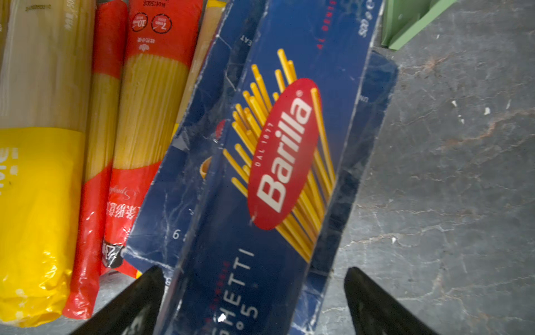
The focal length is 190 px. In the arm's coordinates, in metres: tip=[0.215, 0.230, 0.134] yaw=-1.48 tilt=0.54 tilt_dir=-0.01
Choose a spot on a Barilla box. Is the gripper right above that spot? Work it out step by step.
Barilla box: pixel (290, 145)
Spot straight below the gripper: (258, 274)
Gap right in the picture ≈ 0.016 m
Gap up in the picture ≈ 0.062 m
Picture right, in the arm's axes = (cos(yaw), sin(yaw)) = (cos(-1.48), sin(-1.48)) = (0.091, -0.996)
Picture up, in the arm's axes = (-sin(yaw), cos(yaw)) = (0.996, 0.091)
Move = gap right · picture right + gap up · picture up = 0.016 · (0.091, -0.996) + 0.062 · (0.996, 0.091) = (0.063, -0.010) m
Goal = tip + move = (0.215, 0.230) + (0.063, -0.010) = (0.278, 0.220) m
Length of the move = √(0.063² + (-0.010)²) = 0.064 m
Lined up (within 0.02 m)? 0.064 ≥ 0.02, so no
